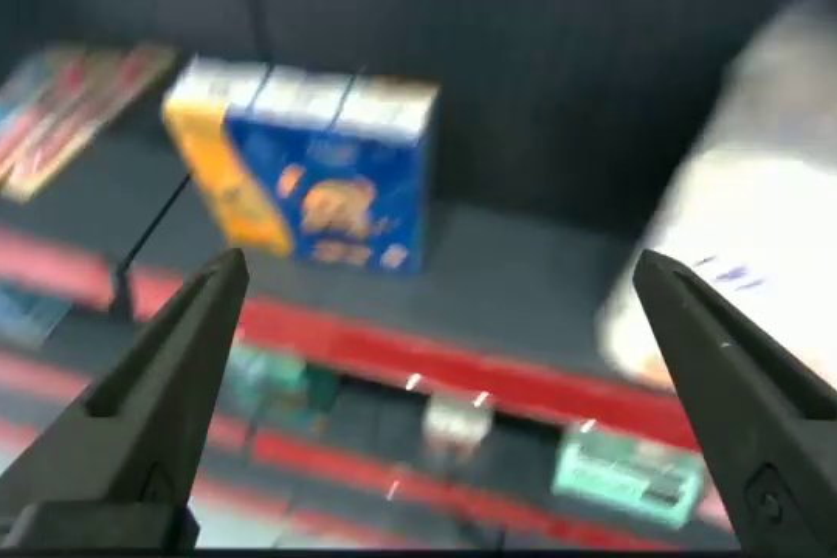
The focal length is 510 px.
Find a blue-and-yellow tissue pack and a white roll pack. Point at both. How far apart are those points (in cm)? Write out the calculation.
Blue-and-yellow tissue pack: at (306, 163), depth: about 32.0 cm
White roll pack: at (794, 233), depth: about 22.1 cm
Difference in the image plane: about 23.9 cm
Depth difference = 32.0 - 22.1 = 9.9 cm
Distance = sqrt(difference in the image plane^2 + depth difference^2) = sqrt(23.9^2 + 9.9^2) = 25.9 cm
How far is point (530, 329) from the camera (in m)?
0.372
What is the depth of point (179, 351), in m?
0.096
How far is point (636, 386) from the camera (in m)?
0.348
